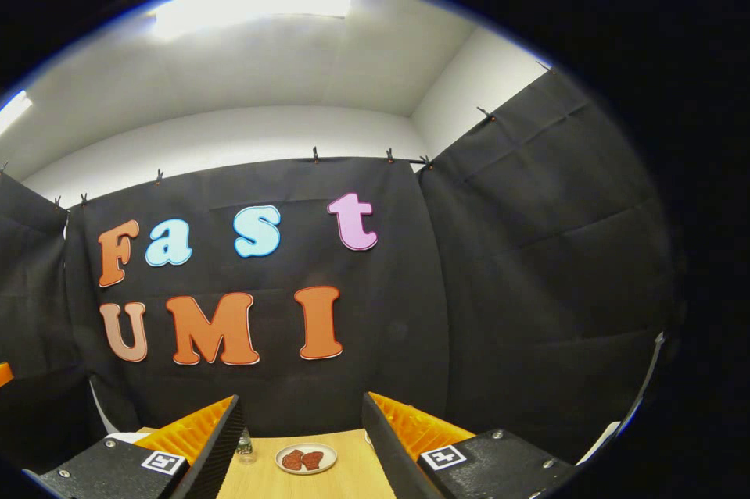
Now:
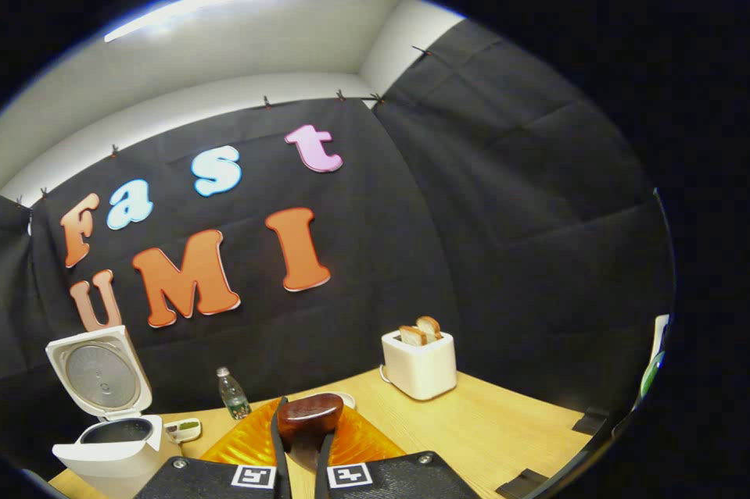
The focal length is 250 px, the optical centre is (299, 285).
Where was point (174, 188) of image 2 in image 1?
[215, 240]
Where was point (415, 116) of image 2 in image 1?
[460, 193]
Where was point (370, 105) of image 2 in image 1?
[417, 169]
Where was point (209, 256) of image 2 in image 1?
[238, 316]
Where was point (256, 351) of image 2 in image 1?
[264, 401]
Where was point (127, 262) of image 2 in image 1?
[161, 302]
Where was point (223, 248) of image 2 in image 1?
[252, 312]
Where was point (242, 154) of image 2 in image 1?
[284, 217]
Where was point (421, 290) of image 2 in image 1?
[419, 374]
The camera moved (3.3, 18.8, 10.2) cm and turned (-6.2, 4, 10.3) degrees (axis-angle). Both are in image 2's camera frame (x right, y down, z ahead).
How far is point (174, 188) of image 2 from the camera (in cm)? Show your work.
Same point in image 1: (215, 240)
Lens distortion: too large to triangulate
Estimated depth ~ 80.9 cm
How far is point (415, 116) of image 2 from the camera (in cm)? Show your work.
Same point in image 1: (460, 193)
Lens distortion: too large to triangulate
Estimated depth ~ 76.1 cm
